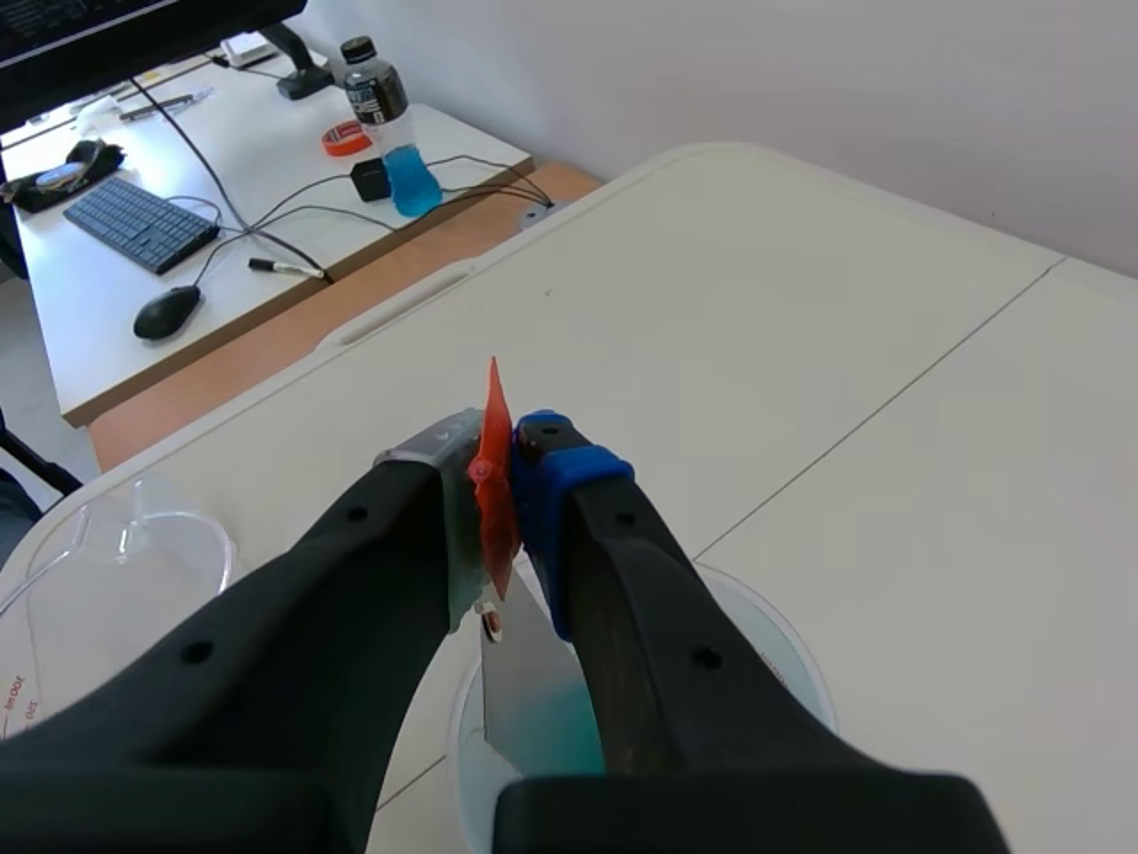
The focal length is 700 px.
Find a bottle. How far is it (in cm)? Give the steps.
Location: (374, 84)
Endpoints: (369, 133), (412, 117)
Size in the image = sqrt((412 - 369)^2 + (133 - 117)^2) = 46 px
True size: about 6.0 cm
Depth = focal length * true size / size in the image = 700 * 6.0 / 46 = 91.3 cm
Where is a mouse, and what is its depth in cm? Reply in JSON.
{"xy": [164, 315], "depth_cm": 88.0}
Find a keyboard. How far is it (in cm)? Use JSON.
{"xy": [144, 226], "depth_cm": 108.6}
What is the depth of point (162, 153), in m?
1.30
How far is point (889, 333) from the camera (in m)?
0.36
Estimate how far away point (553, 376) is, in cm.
39.0
